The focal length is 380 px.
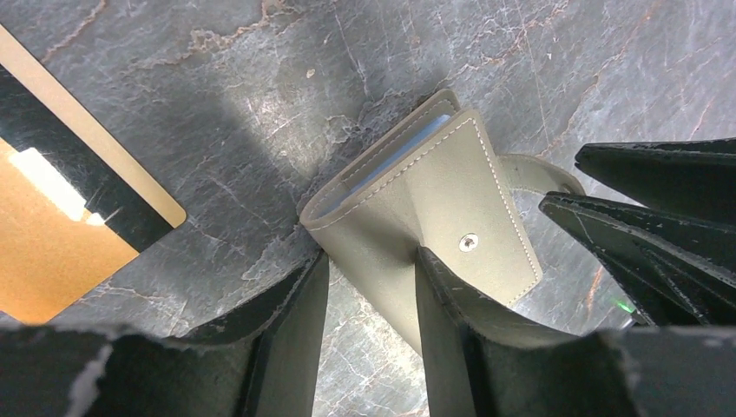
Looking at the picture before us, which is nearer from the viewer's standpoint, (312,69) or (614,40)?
(312,69)

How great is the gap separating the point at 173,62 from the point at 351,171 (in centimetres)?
6.7

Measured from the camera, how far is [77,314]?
115mm

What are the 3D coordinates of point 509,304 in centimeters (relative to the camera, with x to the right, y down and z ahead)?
(6.6, 4.6, 18.0)

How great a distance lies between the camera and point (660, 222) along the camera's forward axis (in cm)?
10.8

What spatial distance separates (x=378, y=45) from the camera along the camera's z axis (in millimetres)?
135

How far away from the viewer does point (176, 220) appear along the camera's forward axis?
0.120 meters

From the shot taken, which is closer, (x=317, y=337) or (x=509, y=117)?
(x=317, y=337)

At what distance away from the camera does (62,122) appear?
0.098 meters

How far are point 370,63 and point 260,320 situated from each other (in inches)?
3.85

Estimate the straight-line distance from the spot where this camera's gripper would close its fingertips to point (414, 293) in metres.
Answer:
0.025

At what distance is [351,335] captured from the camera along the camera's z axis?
6.84 inches

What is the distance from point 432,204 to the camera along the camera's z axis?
0.140 meters

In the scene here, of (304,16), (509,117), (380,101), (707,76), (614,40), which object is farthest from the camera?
(707,76)

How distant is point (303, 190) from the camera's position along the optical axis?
139 mm

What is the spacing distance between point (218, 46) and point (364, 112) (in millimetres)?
54

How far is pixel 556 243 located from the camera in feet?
0.768

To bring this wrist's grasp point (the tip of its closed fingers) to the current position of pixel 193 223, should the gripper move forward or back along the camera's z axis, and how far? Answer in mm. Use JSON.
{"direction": "back", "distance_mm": 26}

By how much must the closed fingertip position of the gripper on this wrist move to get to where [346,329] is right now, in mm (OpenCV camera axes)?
(-11, 36, 22)

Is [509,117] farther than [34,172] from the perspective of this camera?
Yes

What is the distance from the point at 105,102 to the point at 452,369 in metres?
0.112

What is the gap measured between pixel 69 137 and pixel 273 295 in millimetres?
70

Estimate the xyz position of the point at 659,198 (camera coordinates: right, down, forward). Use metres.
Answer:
(0.107, -0.004, 0.139)

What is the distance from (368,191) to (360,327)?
7.7cm

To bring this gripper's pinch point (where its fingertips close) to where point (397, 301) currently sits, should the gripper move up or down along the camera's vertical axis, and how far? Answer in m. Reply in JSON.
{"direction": "down", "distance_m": 0.019}

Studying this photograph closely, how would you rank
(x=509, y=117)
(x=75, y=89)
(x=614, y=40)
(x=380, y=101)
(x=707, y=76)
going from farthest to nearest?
(x=707, y=76) → (x=614, y=40) → (x=509, y=117) → (x=380, y=101) → (x=75, y=89)

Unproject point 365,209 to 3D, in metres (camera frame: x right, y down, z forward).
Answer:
(-0.003, 0.000, 0.130)
